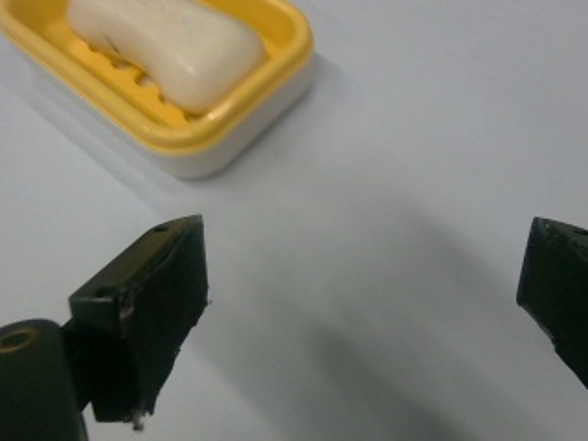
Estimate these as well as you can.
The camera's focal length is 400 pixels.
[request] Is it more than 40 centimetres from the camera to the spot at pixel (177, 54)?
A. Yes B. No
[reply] B
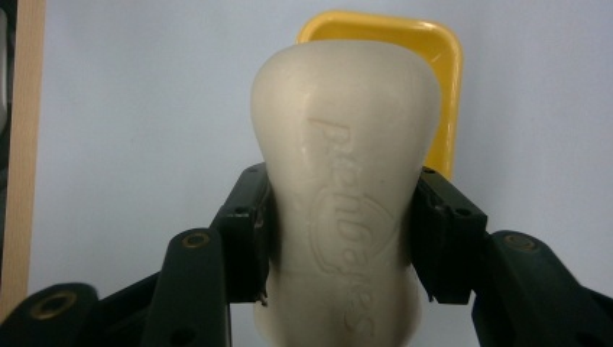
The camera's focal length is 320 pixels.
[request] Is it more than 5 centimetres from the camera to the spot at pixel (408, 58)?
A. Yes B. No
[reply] A
